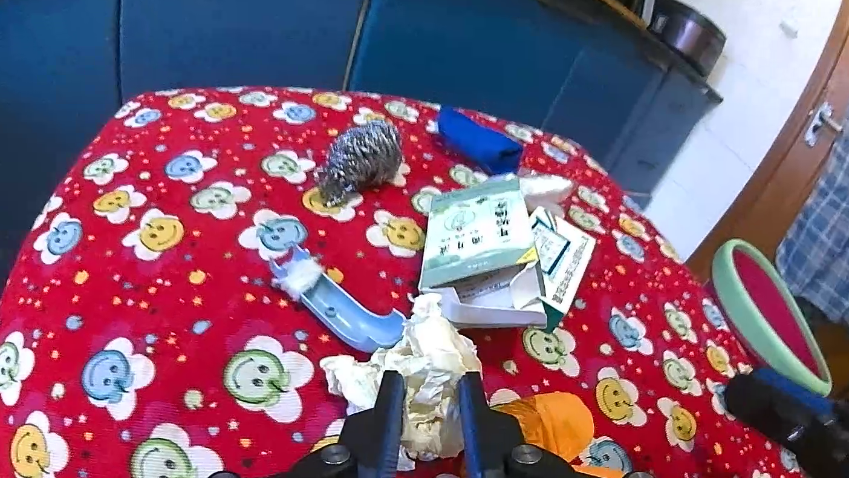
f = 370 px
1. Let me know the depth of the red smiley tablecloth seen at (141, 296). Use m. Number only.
0.142
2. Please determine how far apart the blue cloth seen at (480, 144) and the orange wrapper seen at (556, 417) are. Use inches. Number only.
9.1
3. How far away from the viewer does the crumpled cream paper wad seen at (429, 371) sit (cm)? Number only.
12.4
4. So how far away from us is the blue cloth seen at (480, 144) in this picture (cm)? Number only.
29.4
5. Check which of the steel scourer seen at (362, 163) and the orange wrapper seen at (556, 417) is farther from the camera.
steel scourer
